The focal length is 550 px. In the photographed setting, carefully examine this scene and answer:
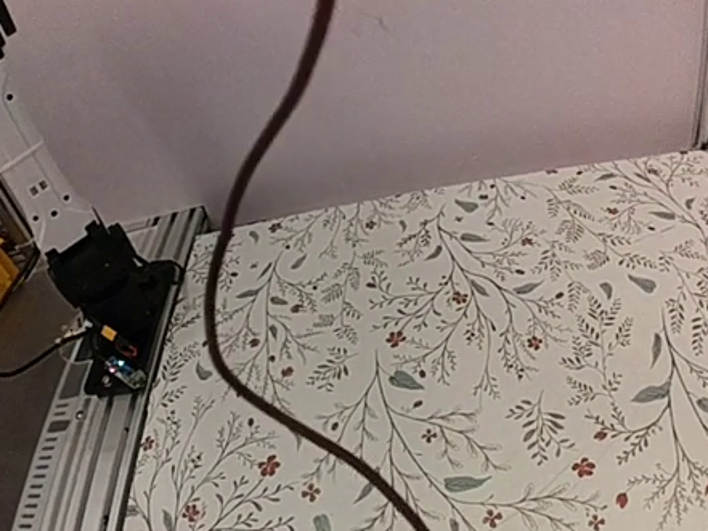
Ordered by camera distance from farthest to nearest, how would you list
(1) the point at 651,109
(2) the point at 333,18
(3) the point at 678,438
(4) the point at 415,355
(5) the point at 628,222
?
(1) the point at 651,109
(2) the point at 333,18
(5) the point at 628,222
(4) the point at 415,355
(3) the point at 678,438

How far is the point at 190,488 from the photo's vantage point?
0.420 meters

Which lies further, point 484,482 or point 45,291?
point 45,291

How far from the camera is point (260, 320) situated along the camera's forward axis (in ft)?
1.830

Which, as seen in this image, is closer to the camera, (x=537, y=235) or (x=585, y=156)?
(x=537, y=235)

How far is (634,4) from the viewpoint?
1.849ft

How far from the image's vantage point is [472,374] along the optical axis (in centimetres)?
45.0

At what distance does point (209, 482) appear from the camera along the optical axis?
42.2 centimetres

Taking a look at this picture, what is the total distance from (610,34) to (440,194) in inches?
11.95

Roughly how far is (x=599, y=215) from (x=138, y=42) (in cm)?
57.9

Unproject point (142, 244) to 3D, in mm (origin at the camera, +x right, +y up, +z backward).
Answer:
(-294, 31, -723)

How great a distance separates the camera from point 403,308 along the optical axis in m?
0.527

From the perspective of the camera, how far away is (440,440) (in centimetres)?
41.0

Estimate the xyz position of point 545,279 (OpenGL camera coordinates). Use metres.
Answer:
(0.187, -0.013, -0.515)

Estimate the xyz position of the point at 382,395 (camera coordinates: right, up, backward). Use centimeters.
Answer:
(2.4, -11.0, -45.6)

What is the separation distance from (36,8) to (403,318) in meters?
0.583

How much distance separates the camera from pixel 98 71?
2.034ft

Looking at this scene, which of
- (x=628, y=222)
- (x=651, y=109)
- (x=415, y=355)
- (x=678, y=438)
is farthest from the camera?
(x=651, y=109)

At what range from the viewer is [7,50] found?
586 millimetres

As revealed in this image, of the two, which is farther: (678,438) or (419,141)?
(419,141)

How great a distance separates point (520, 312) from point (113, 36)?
0.566m

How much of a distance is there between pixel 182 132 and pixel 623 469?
631 mm

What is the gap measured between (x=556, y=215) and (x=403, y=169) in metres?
0.226
